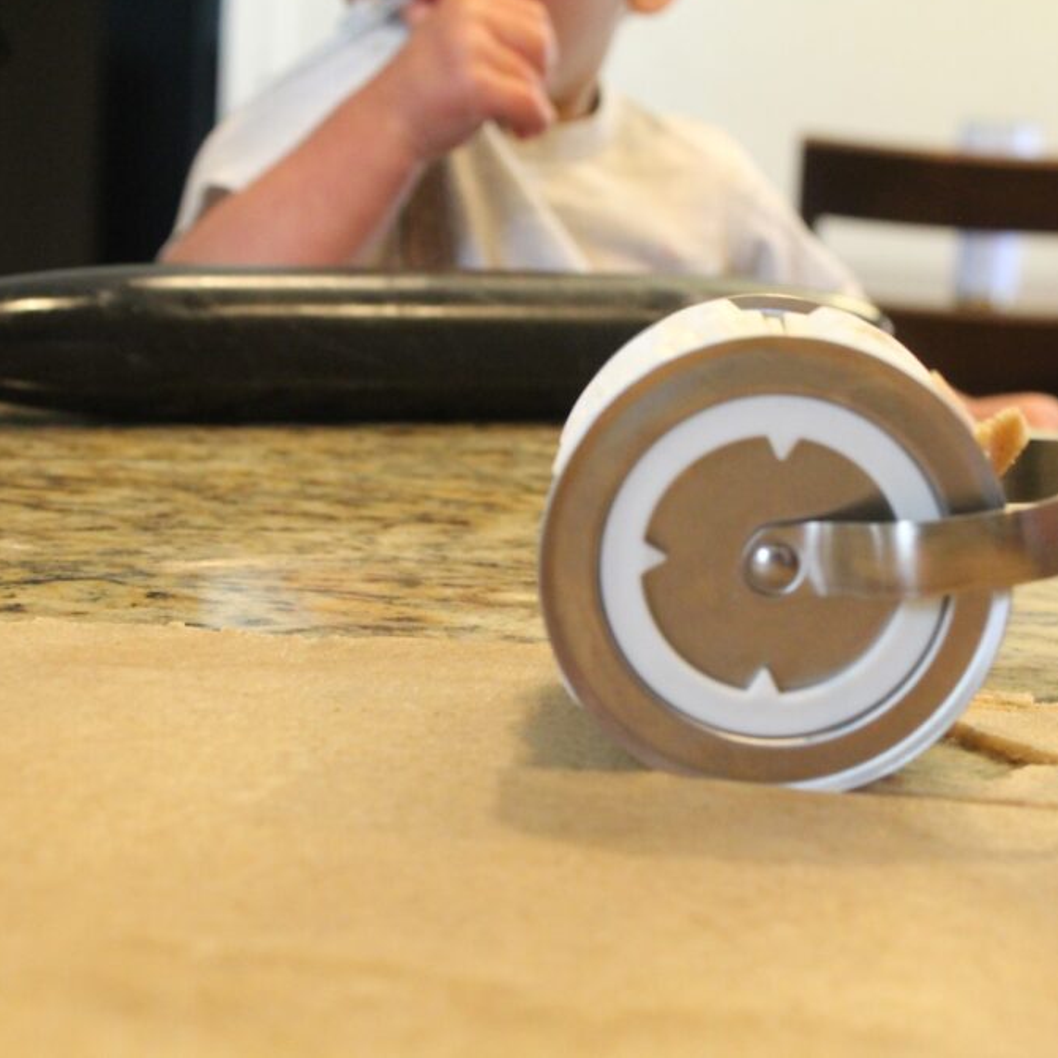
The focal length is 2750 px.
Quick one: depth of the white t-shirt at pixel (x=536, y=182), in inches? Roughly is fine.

44

